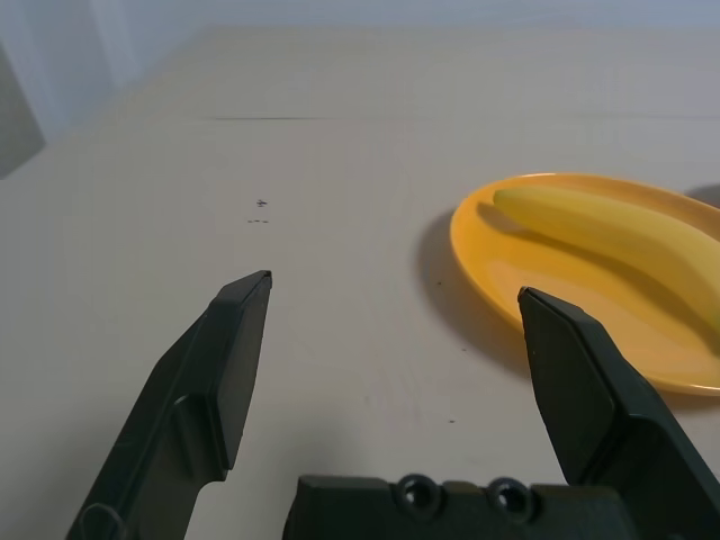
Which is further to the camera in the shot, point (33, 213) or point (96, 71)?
point (96, 71)

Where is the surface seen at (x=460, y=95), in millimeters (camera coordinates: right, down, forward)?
(114, -198, 494)

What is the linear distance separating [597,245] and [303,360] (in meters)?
0.19

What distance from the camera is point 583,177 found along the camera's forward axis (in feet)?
1.04

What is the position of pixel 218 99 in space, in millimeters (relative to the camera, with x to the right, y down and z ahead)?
(-162, -200, 512)

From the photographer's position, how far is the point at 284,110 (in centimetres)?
47.7

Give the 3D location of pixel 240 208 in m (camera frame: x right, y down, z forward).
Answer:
(-0.086, -0.046, 0.324)

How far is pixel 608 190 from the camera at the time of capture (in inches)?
12.21

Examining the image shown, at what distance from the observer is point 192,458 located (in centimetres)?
8.2

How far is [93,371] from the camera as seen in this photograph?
0.21 m

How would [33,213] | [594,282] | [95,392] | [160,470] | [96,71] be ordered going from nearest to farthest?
[160,470]
[95,392]
[594,282]
[33,213]
[96,71]

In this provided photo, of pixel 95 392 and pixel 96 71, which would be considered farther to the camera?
pixel 96 71

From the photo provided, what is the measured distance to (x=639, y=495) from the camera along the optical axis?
0.259ft

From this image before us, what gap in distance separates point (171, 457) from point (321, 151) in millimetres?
350

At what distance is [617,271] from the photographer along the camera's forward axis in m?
0.26

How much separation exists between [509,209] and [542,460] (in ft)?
0.53

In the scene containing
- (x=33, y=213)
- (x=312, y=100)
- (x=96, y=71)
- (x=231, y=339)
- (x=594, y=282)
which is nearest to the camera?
(x=231, y=339)

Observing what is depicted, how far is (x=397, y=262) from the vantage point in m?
0.27

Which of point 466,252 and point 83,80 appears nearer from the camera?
point 466,252

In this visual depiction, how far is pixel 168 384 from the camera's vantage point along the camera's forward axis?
0.260 feet

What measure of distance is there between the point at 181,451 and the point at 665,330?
23.1cm

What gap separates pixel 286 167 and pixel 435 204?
0.14 meters

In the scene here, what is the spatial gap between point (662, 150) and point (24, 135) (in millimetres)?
641
